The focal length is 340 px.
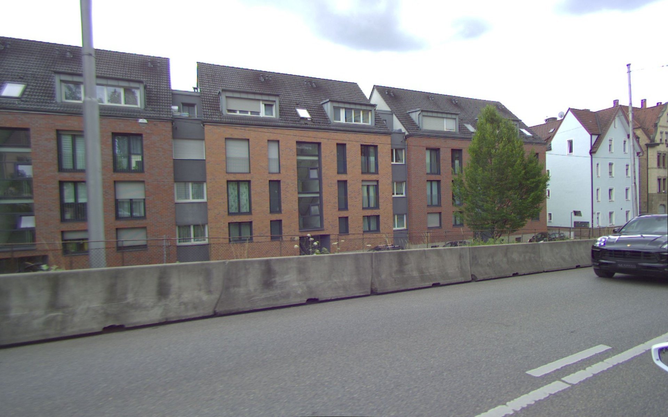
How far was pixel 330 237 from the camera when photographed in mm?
26392

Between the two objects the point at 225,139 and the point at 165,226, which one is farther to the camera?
the point at 225,139

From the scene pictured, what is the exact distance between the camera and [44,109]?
19.0 m

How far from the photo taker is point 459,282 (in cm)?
803

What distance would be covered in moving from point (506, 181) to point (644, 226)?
19.4ft

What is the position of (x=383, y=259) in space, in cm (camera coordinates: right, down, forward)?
(99, 99, 727)

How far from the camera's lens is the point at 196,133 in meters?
23.0

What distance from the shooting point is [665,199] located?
47.5 metres

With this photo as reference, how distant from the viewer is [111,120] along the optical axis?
66.7 feet

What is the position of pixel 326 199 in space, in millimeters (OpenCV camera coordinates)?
(-741, -829, 26195)

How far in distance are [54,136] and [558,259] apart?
82.0ft

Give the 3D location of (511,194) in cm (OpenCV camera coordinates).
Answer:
(787, -70, 1541)

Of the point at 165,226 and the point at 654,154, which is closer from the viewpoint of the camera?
the point at 165,226

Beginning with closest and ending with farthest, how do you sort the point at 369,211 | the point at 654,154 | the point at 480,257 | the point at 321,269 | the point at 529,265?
the point at 321,269 → the point at 480,257 → the point at 529,265 → the point at 369,211 → the point at 654,154

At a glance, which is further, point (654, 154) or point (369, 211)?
point (654, 154)

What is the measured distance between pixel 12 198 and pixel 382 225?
23.8 meters

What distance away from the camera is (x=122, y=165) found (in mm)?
20883

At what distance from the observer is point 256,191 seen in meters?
24.0

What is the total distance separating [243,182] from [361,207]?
9.34 metres

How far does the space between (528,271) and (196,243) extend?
66.0 feet

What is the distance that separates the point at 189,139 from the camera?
75.3ft

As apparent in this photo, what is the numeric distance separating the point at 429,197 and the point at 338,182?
9100 millimetres

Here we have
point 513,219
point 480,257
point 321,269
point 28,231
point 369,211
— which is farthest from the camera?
point 369,211
